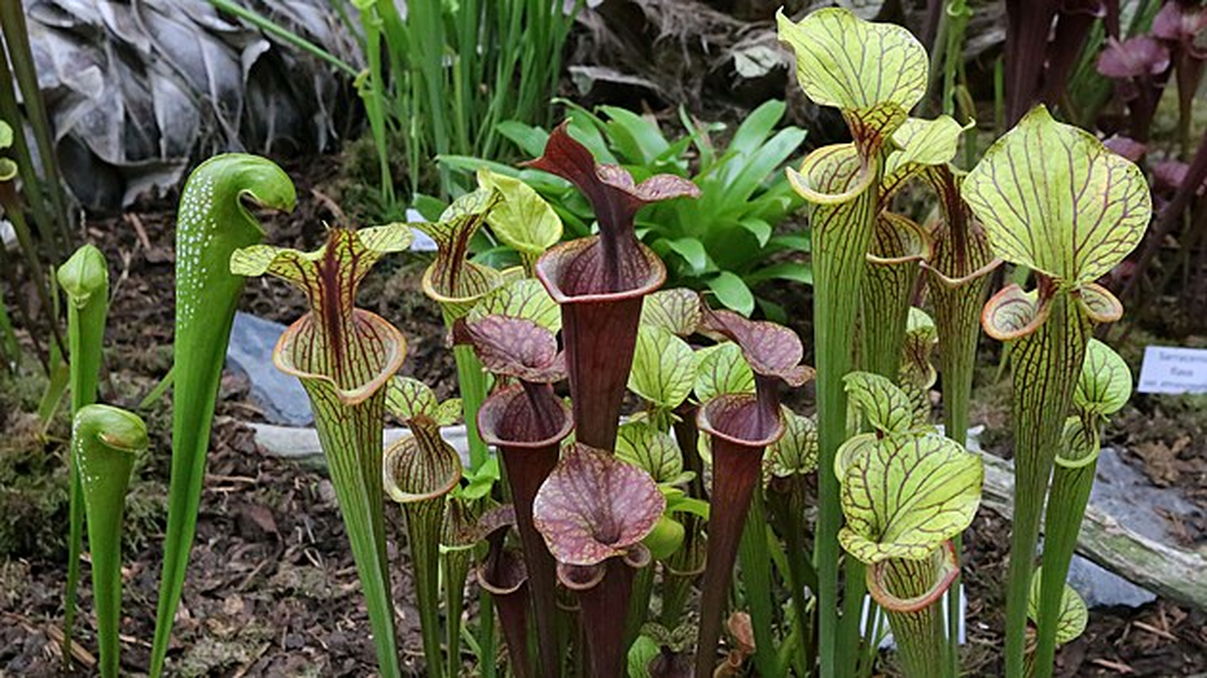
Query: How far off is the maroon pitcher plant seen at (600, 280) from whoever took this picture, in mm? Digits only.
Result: 1205
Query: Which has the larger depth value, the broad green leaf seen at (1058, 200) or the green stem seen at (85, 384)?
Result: green stem
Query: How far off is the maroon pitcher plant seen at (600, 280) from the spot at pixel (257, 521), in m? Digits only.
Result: 0.977
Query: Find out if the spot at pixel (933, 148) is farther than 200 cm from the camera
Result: no
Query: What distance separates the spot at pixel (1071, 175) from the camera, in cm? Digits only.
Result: 110.8
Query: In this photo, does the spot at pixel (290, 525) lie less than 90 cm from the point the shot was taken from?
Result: no
